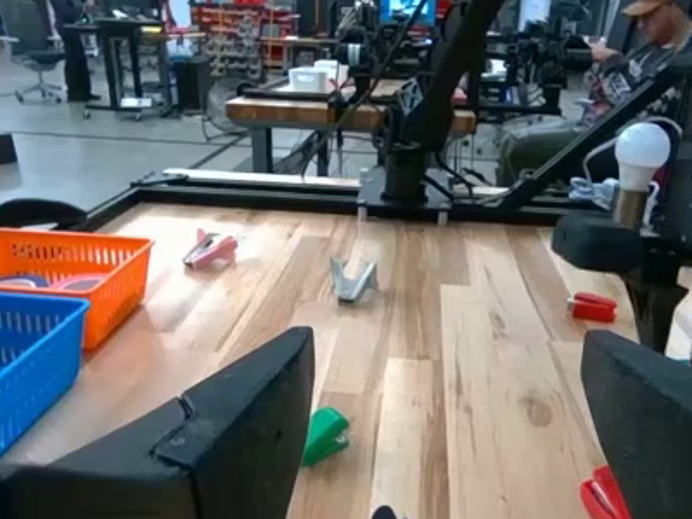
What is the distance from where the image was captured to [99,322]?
18.19 inches

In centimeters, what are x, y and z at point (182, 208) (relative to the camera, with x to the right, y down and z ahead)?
(-22.4, -7.1, 80.5)

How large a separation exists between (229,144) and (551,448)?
372.2 centimetres

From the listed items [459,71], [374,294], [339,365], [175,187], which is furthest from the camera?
[175,187]

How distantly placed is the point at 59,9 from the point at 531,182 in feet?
14.724

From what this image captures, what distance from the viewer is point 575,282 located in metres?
0.605

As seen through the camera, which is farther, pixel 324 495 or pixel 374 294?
pixel 374 294

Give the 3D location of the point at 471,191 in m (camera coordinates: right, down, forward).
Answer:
(0.190, -0.103, 0.830)

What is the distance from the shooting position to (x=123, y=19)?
402.6cm

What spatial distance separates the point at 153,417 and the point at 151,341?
0.435 meters

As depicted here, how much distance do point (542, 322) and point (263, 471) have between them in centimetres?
48.1

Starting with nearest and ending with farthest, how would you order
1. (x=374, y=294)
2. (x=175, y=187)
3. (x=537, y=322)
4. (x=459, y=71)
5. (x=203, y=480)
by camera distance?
1. (x=203, y=480)
2. (x=537, y=322)
3. (x=374, y=294)
4. (x=459, y=71)
5. (x=175, y=187)

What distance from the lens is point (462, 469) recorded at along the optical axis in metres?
0.341

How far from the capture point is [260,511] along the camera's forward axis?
0.261 ft

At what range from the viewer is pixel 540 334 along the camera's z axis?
1.626 ft

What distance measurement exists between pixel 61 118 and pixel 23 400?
4930 mm

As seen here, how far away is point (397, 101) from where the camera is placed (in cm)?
71.5

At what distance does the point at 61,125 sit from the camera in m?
4.448

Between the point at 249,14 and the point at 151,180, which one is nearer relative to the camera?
the point at 151,180

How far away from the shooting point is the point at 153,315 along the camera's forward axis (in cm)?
52.4

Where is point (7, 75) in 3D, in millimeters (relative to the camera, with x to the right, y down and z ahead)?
(-2646, -1450, 4685)

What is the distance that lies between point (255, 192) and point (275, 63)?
322.2 centimetres

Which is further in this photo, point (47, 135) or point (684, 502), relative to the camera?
point (47, 135)
